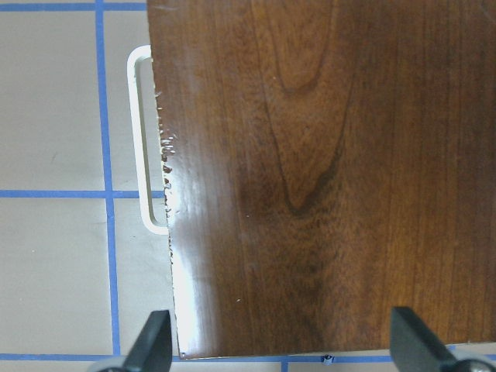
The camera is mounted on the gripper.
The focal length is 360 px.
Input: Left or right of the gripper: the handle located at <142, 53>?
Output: left
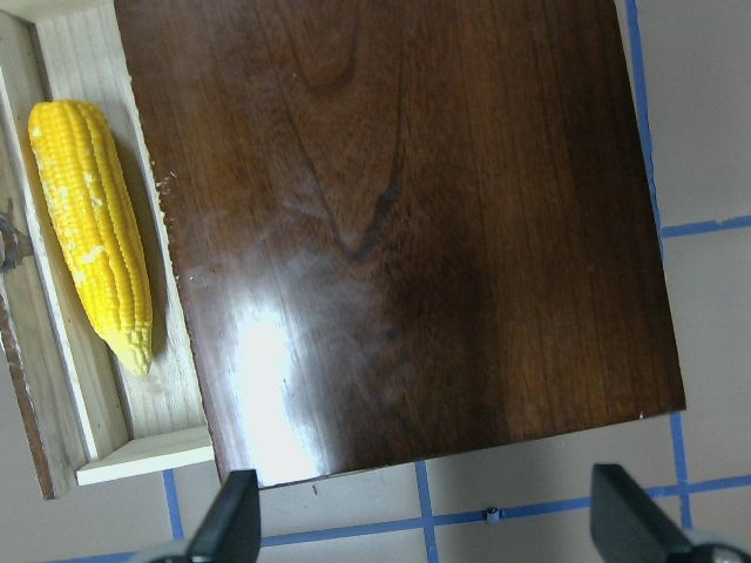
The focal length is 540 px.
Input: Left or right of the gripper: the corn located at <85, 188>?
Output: left
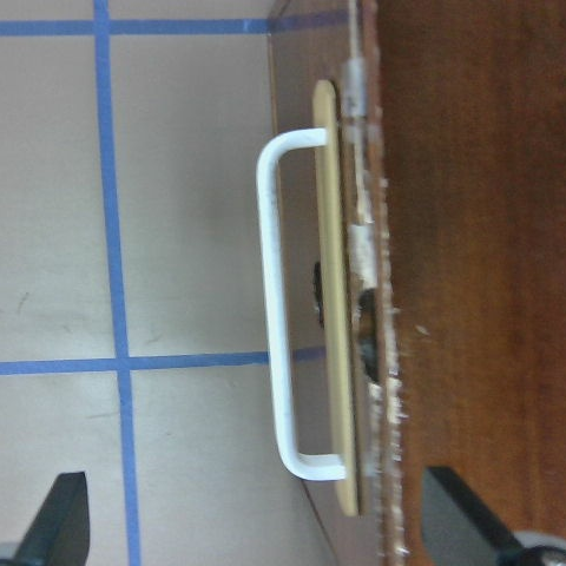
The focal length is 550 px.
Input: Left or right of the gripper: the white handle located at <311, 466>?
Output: right
